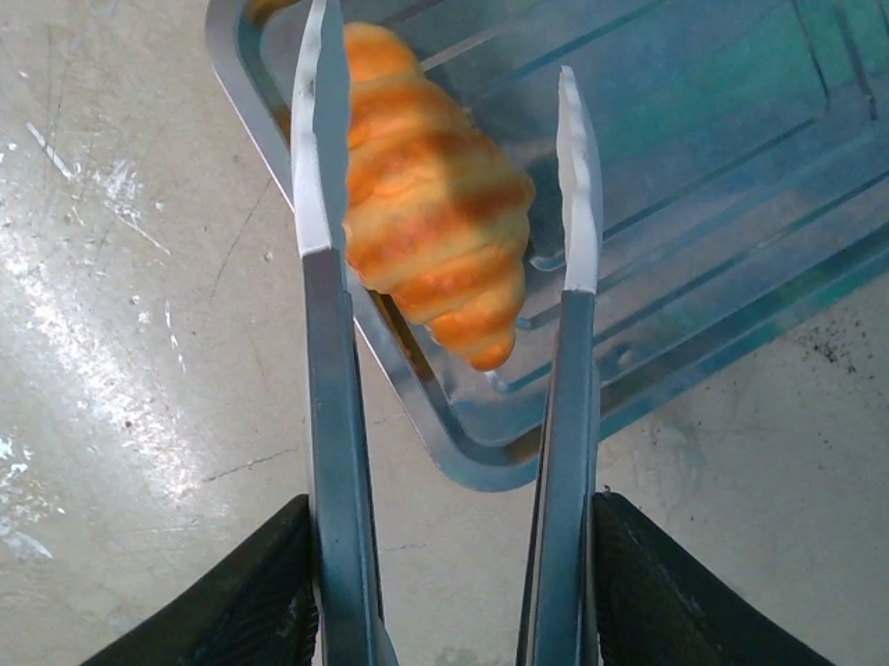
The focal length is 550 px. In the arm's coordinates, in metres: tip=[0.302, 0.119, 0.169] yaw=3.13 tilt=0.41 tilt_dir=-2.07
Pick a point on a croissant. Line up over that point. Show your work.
Croissant: pixel (439, 201)
Where the gripper would land: (385, 362)
Offset right in the picture ≈ 0.018 m
Offset up in the picture ≈ 0.067 m
Picture right, in the arm's axes = (cos(yaw), sin(yaw)) = (cos(3.13), sin(3.13)) = (-1.000, 0.012)
Picture up, in the arm's axes = (-sin(yaw), cos(yaw)) = (-0.012, -1.000)
Move = offset right * picture right + offset up * picture up = 0.018 * (-1.000, 0.012) + 0.067 * (-0.012, -1.000) = (-0.019, -0.067) m
Goal = tip + move = (0.302, 0.119) + (-0.019, -0.067) = (0.283, 0.052) m
Distance to move = sqrt((-0.019)^2 + (-0.067)^2) = 0.070 m
Lined up before the move (within 0.02 m)? 0.070 >= 0.02, so no
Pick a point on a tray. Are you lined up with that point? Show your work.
Tray: pixel (739, 111)
Where the gripper would land: (385, 362)
Offset right in the picture ≈ 0.180 m
Offset up in the picture ≈ 0.117 m
Picture right, in the arm's axes = (cos(yaw), sin(yaw)) = (cos(3.13), sin(3.13)) = (-1.000, 0.012)
Picture up, in the arm's axes = (-sin(yaw), cos(yaw)) = (-0.012, -1.000)
Move = offset right * picture right + offset up * picture up = 0.180 * (-1.000, 0.012) + 0.117 * (-0.012, -1.000) = (-0.181, -0.115) m
Goal = tip + move = (0.302, 0.119) + (-0.181, -0.115) = (0.121, 0.004) m
Distance to move = sqrt((-0.181)^2 + (-0.115)^2) = 0.214 m
Lined up (within 0.02 m)? 0.214 >= 0.02, so no
